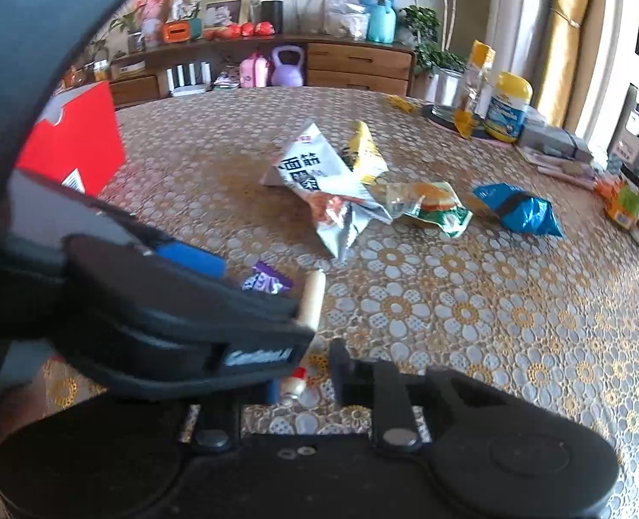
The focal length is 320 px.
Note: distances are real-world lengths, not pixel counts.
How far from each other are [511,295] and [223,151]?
32.0cm

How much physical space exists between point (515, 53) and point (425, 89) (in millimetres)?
529

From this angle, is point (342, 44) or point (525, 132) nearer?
point (525, 132)

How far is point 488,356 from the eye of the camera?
0.560 feet

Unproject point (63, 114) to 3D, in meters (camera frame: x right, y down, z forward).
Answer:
(-0.228, -0.134, 0.198)

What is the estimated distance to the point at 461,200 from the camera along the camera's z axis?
11.45 inches

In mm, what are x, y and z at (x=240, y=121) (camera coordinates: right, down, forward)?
(-108, -192, 405)

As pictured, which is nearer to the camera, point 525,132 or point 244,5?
point 525,132

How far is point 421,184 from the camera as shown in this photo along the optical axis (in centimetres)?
24.1

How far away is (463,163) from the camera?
35.5 cm

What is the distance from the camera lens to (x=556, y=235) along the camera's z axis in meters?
0.245

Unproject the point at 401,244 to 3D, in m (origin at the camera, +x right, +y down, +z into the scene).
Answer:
(0.063, -0.012, 0.240)

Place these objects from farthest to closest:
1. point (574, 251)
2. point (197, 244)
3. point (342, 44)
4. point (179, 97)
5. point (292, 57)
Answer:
point (292, 57) → point (342, 44) → point (179, 97) → point (574, 251) → point (197, 244)

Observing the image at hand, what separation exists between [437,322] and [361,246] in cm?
7.9

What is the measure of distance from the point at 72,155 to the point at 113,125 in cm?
8.6

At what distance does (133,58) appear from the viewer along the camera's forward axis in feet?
4.495

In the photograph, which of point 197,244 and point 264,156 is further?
point 264,156

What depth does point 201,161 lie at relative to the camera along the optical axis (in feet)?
1.055

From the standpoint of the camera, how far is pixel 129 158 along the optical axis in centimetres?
33.3

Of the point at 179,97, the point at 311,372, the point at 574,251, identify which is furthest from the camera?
the point at 179,97

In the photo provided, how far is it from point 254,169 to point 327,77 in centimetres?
137.0

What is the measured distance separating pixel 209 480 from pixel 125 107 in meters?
2.102

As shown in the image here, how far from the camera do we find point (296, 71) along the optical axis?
1413mm
